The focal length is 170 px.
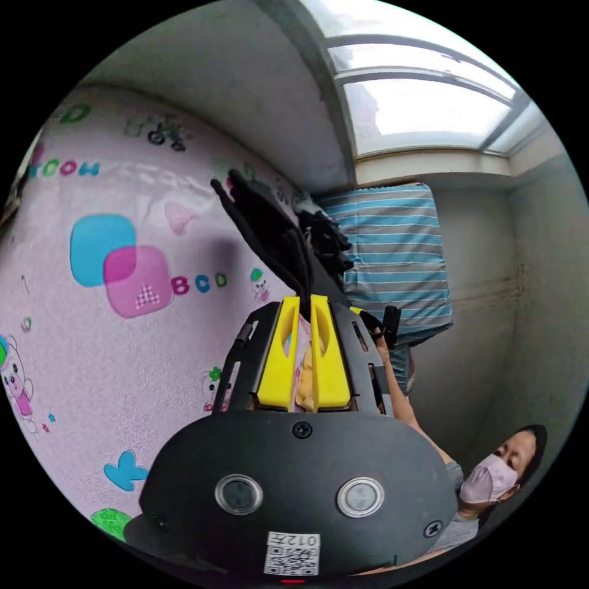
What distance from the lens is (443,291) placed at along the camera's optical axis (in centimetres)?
127.2

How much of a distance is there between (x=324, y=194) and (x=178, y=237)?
1.583m

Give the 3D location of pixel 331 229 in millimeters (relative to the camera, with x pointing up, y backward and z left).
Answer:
(461, -1067, -235)

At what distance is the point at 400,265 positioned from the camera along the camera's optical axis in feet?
4.421

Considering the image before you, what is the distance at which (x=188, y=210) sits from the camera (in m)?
0.403

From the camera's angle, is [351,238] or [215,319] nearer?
[215,319]

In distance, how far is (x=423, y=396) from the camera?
2191 mm

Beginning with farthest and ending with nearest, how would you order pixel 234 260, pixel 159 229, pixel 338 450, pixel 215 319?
pixel 234 260, pixel 215 319, pixel 159 229, pixel 338 450

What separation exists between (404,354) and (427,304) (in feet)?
2.059

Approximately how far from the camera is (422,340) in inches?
63.35

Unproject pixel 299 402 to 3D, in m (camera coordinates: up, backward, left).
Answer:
(-0.515, -0.774, -0.022)

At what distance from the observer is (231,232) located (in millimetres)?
564

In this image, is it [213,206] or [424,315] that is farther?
[424,315]

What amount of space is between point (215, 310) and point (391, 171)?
1.938 m

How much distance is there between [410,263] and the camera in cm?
131.9

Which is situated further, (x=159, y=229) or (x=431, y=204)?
(x=431, y=204)

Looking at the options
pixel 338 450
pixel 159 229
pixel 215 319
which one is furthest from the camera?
pixel 215 319

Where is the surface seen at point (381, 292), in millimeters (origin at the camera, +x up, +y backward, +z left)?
(67, -1430, -776)

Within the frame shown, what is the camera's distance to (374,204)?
1339mm

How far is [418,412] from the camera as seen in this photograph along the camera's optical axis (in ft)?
7.199

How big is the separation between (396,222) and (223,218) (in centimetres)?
144.7

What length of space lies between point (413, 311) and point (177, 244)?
1749 millimetres

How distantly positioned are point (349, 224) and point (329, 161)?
604 mm
